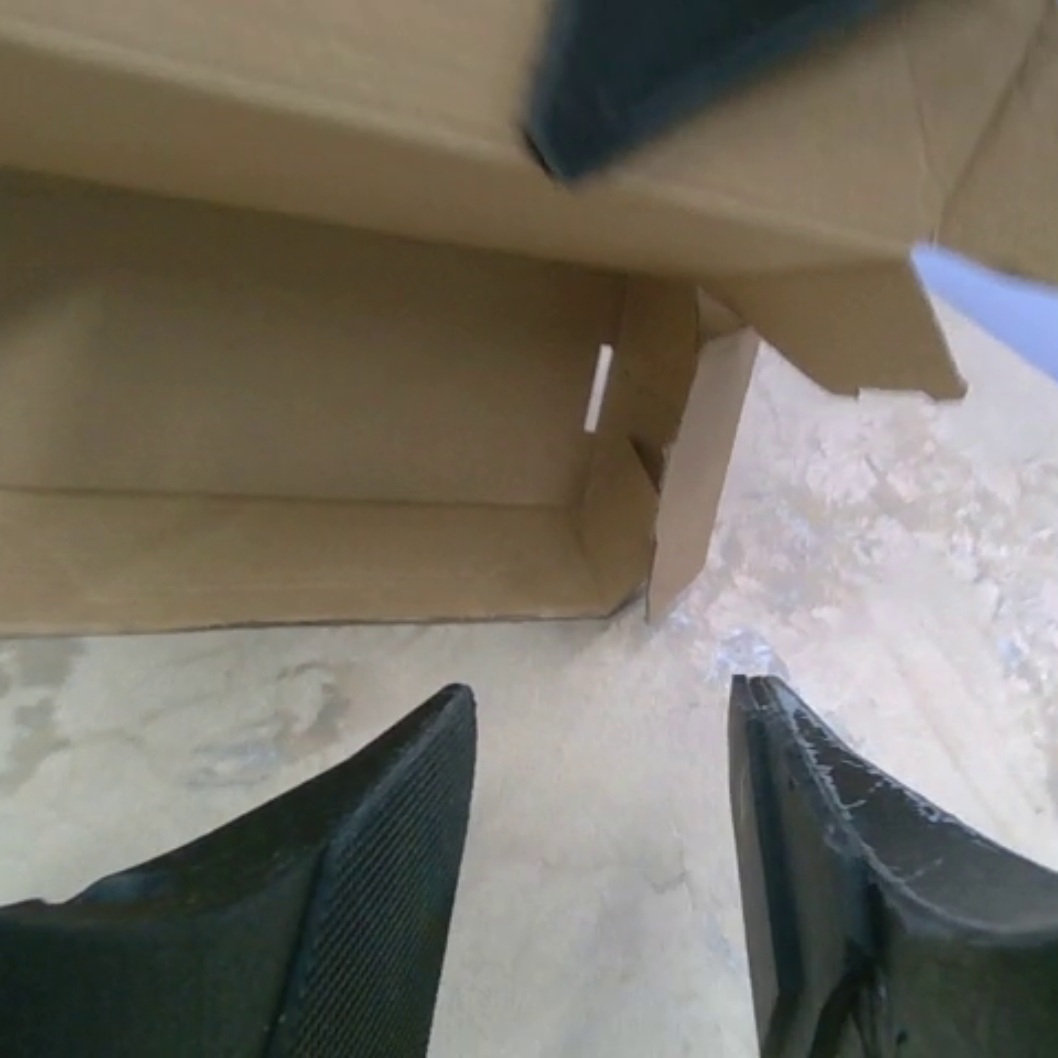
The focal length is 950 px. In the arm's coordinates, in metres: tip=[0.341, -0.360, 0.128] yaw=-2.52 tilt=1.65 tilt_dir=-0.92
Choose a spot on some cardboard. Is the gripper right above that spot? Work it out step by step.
Cardboard: at (263, 435)
Where the gripper would land: (459, 975)
Gap right in the picture: about -0.085 m
Gap up in the picture: about 0.129 m
Picture right, in the arm's axes = (cos(yaw), sin(yaw)) = (cos(-2.52), sin(-2.52)) = (-0.813, -0.582)
Picture up, in the arm's axes = (-sin(yaw), cos(yaw)) = (0.582, -0.813)
Move = gap right * picture right + gap up * picture up = -0.085 * (-0.813, -0.582) + 0.129 * (0.582, -0.813) = (0.144, -0.055) m
New position = tip + move = (0.341, -0.360) + (0.144, -0.055) = (0.485, -0.415) m
Distance to move = sqrt(0.144^2 + (-0.055)^2) = 0.154 m
Lined up (within 0.02 m)? 0.154 >= 0.02, so no
